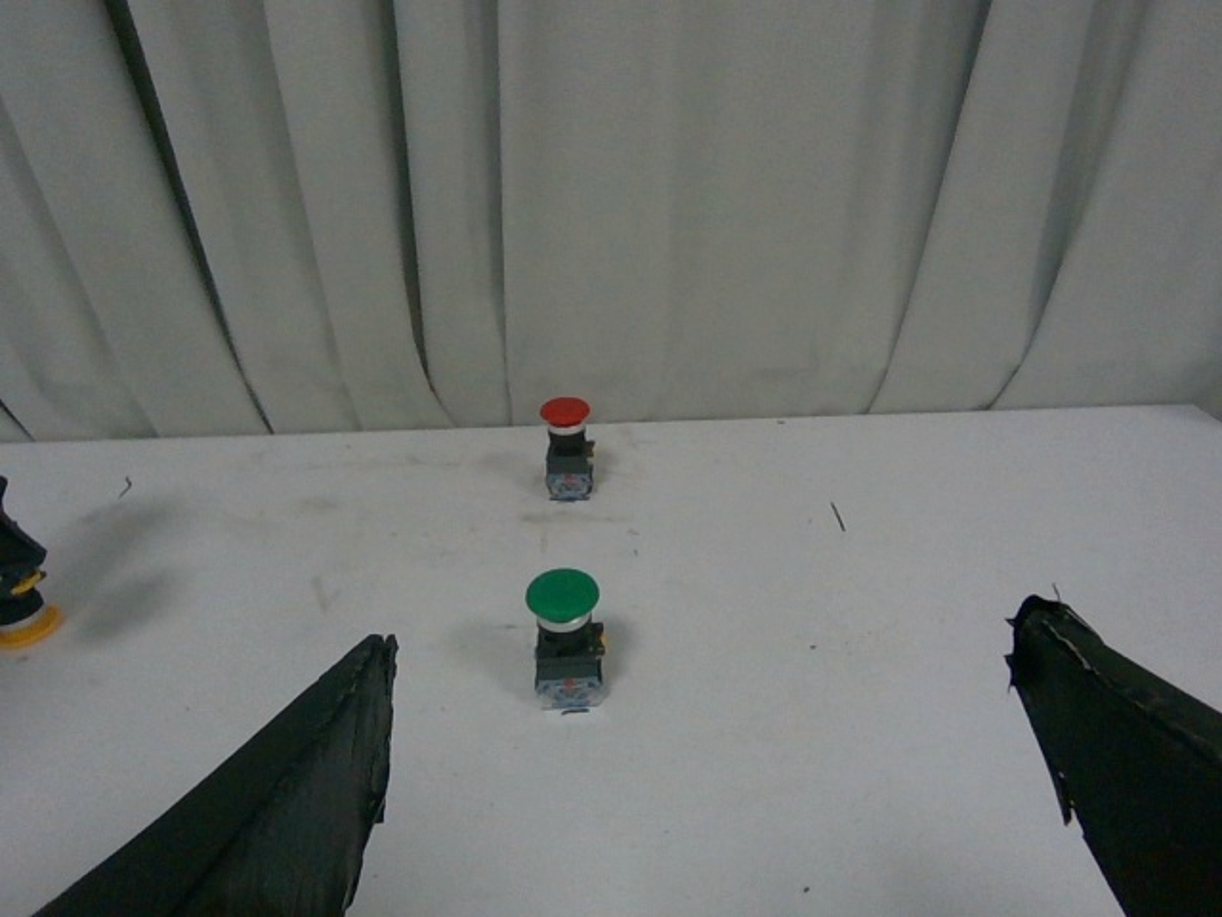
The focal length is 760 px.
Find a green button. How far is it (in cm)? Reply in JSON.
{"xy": [562, 593], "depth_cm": 39.3}
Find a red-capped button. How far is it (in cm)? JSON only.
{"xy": [562, 411], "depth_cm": 57.5}
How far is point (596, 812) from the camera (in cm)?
36.8
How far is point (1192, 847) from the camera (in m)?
0.075
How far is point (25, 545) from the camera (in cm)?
45.6
